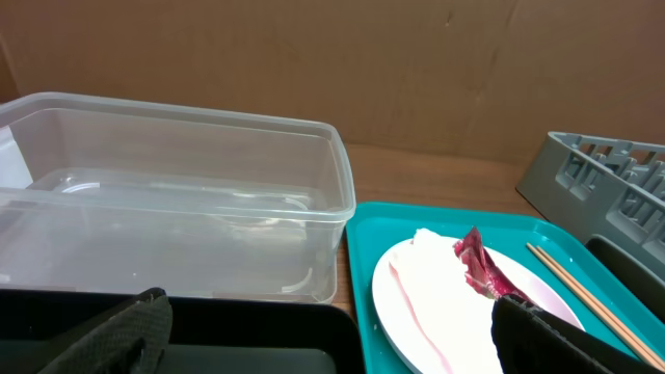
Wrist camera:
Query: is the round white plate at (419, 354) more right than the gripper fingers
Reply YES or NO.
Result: YES
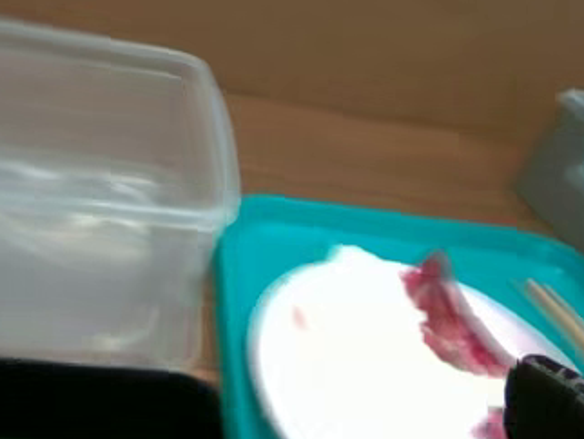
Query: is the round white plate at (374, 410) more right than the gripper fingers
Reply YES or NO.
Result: YES
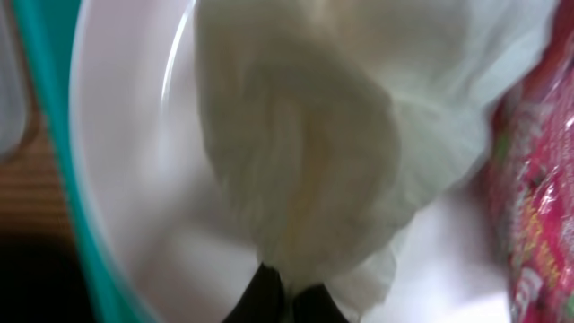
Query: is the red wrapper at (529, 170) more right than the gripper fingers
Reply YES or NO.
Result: YES
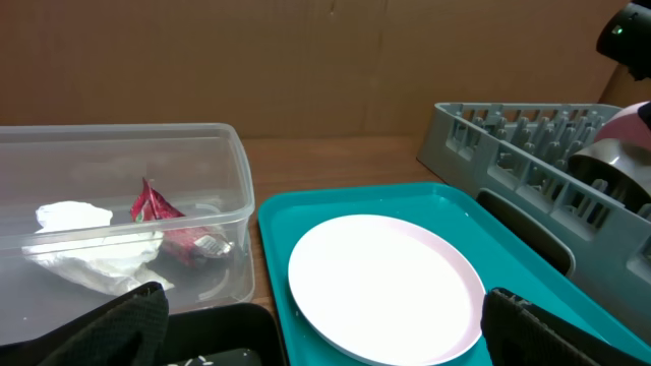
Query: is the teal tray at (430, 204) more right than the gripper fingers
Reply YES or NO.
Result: YES
